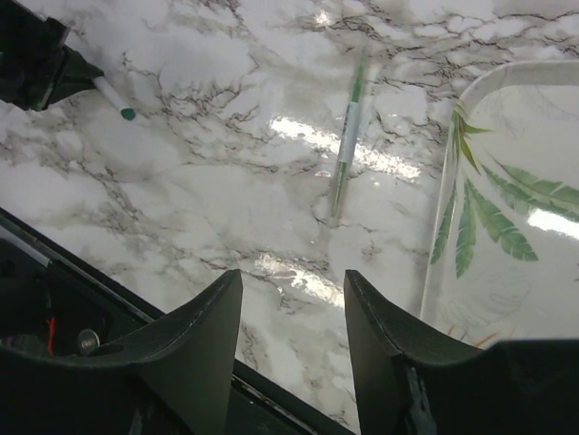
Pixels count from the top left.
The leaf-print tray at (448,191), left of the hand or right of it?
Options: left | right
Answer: right
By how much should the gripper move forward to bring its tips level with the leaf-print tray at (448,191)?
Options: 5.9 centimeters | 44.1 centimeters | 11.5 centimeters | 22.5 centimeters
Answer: 11.5 centimeters
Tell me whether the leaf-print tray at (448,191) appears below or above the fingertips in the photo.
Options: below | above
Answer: above
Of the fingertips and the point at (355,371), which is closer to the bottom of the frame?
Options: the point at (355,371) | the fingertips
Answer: the point at (355,371)
